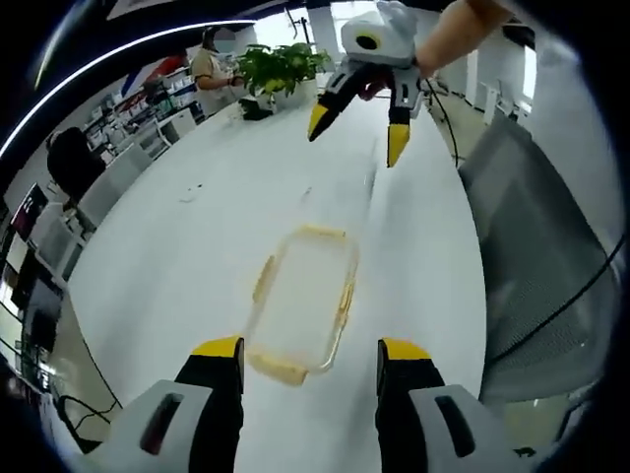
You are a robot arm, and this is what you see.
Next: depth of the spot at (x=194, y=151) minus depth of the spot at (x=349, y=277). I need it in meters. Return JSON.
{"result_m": 0.395}
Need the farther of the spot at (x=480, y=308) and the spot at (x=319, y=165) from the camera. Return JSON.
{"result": "spot at (x=319, y=165)"}
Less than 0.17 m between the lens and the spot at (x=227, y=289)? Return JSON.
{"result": false}
